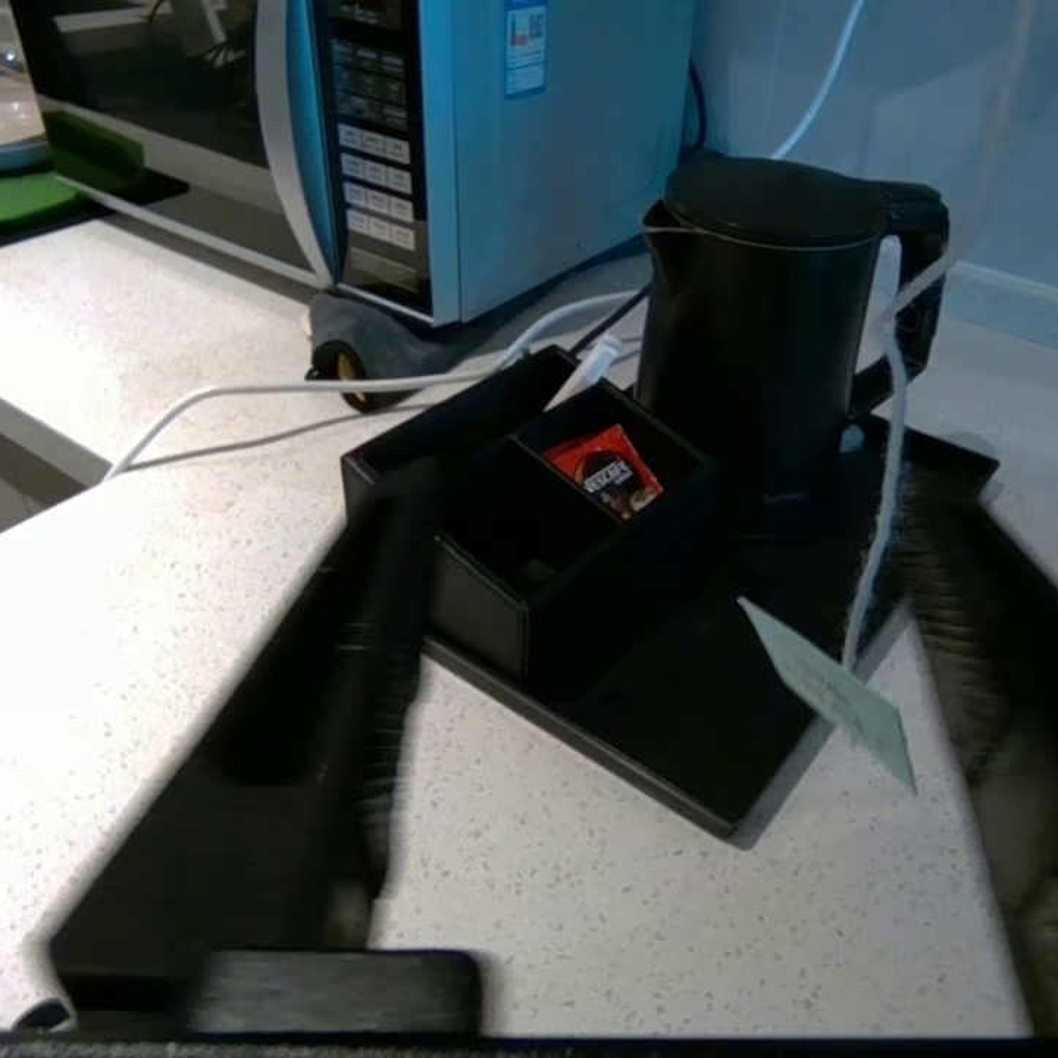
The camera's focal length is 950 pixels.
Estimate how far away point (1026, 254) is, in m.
0.795
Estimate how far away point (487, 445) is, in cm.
51.3
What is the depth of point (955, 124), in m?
0.774
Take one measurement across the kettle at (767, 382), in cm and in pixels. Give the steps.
Physical size ≈ 20.2 cm
Edge pixels: (741, 534), (806, 165)
Apparent size = √((806 - 741)² + (534 - 165)²) = 375 px
